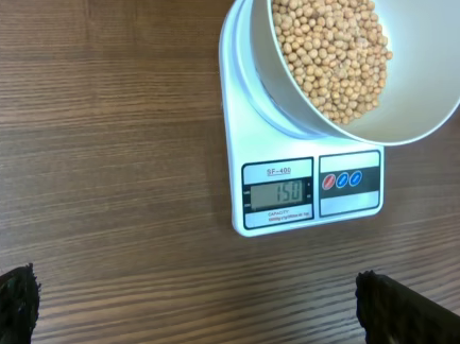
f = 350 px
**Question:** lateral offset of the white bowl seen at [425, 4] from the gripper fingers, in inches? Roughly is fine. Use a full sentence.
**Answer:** Measured left/right from the fingertips, the white bowl seen at [425, 4] sits 7 inches to the right.

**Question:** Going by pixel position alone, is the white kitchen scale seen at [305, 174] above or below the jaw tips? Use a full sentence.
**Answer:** In the 2D image, the white kitchen scale seen at [305, 174] is above the jaw tips.

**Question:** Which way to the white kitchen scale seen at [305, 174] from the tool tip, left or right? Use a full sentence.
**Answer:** To grasp the white kitchen scale seen at [305, 174], the jaws have to slide right.

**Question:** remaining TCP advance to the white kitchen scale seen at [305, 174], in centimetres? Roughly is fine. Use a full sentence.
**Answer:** The remaining forward travel before the fingers are even with the white kitchen scale seen at [305, 174] is 19 centimetres.

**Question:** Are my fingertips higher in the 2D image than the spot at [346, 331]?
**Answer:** Yes.

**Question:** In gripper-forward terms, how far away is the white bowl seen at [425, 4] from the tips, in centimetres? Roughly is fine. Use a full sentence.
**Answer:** Ignoring sideways offset, the white bowl seen at [425, 4] is ahead of the fingertips along the approach axis by 22 centimetres.

